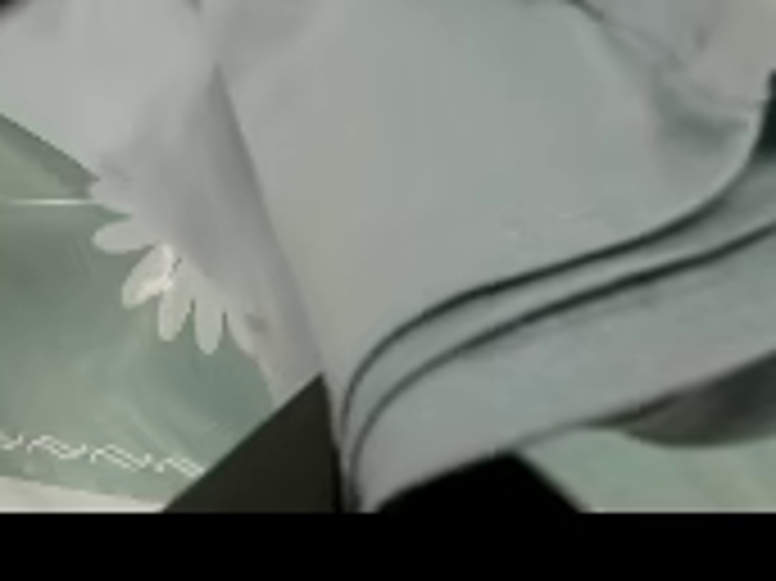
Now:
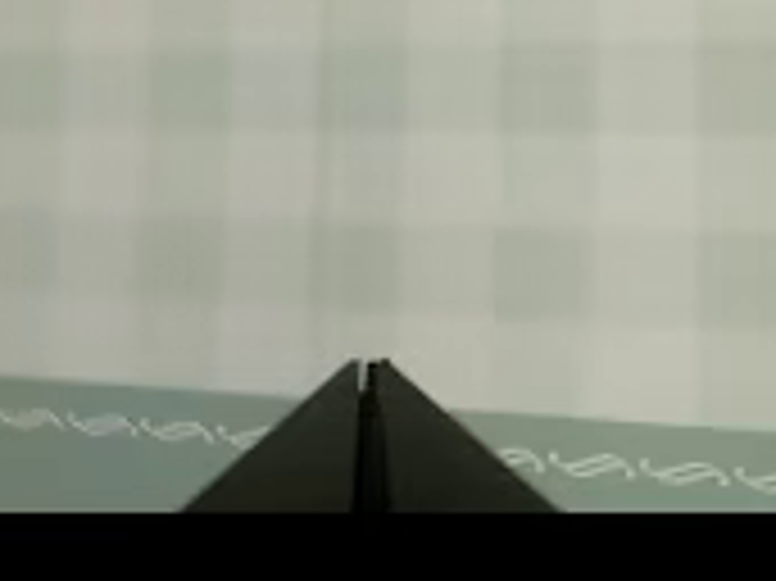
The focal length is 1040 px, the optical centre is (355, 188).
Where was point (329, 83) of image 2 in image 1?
out of view
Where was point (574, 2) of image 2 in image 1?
out of view
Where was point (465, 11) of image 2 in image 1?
out of view
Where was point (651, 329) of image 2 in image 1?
out of view
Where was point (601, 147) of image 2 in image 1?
out of view
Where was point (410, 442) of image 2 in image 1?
on the gripper
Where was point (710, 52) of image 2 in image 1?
out of view
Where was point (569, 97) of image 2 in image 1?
out of view
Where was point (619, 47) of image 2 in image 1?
out of view
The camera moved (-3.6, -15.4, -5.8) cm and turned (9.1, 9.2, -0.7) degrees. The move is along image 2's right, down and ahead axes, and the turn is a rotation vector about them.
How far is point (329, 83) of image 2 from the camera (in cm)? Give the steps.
Match in image 1: out of view, so can't triangulate
Estimated depth ≈ 45.6 cm
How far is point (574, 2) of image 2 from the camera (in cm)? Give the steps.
Match in image 1: out of view, so can't triangulate
Estimated depth ≈ 43.4 cm
